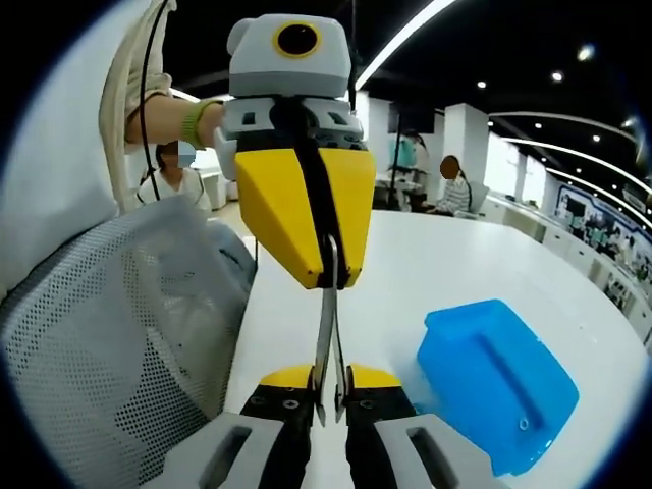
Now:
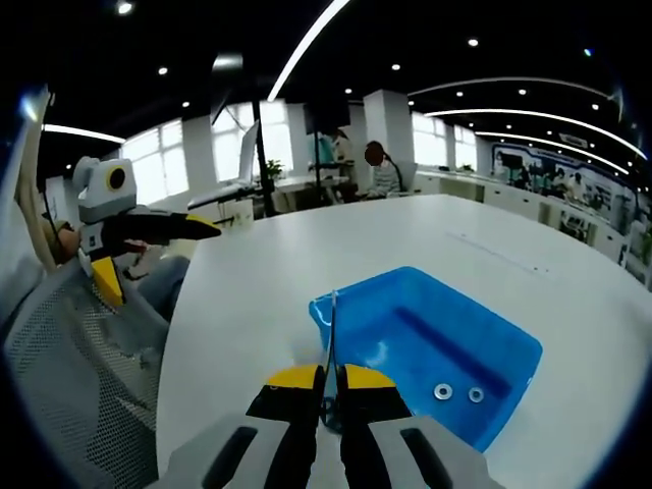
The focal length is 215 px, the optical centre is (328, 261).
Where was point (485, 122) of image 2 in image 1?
[557, 160]
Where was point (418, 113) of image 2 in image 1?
[495, 135]
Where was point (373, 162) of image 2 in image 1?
[447, 176]
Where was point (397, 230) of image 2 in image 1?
[474, 256]
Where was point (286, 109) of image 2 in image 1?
[368, 103]
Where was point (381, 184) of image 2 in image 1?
[451, 200]
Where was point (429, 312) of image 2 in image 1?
[504, 344]
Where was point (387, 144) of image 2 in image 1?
[462, 160]
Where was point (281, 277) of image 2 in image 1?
[371, 276]
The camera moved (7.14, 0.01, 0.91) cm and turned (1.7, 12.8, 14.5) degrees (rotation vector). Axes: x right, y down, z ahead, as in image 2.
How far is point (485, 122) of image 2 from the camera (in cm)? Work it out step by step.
Match in image 1: (557, 160)
Lens distortion: too large to triangulate
Estimated depth ≈ 377.1 cm
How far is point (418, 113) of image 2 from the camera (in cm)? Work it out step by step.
Match in image 1: (495, 135)
Lens distortion: too large to triangulate
Estimated depth ≈ 415.7 cm
